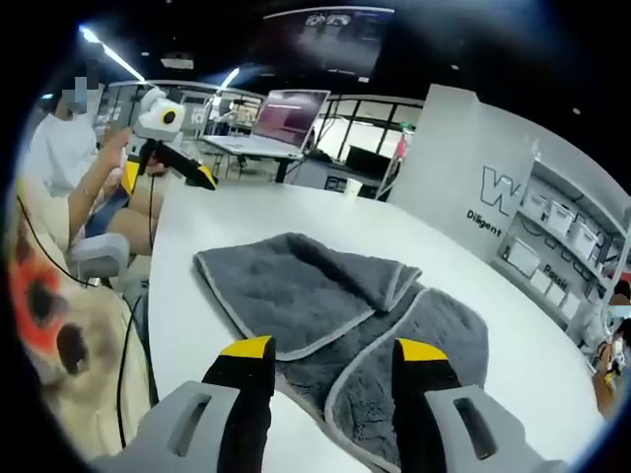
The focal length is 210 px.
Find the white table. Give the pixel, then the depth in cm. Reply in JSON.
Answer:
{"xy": [246, 212], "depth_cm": 44.1}

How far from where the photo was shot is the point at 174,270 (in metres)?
0.21

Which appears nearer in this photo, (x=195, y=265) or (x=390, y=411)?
(x=390, y=411)

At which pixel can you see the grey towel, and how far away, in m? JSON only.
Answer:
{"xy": [335, 315], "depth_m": 0.231}

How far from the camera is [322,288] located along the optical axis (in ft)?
0.89

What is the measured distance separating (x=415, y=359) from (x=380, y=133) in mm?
4218

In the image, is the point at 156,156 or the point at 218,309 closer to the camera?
the point at 218,309

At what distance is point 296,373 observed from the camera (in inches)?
5.83

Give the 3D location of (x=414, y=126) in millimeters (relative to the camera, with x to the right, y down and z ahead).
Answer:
(1528, -2044, 2948)

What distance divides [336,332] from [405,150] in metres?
2.92

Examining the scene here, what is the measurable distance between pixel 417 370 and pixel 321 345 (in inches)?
5.07

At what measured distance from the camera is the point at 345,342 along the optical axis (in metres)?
0.20

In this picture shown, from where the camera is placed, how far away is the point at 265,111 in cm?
71.7

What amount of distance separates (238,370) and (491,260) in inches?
92.12

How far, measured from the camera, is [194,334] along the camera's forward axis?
0.509ft

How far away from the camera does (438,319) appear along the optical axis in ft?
0.91

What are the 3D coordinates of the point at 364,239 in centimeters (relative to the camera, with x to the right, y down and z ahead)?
(9.7, -1.3, 52.1)

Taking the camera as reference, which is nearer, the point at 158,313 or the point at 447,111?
the point at 158,313

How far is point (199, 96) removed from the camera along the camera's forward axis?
12.540 feet
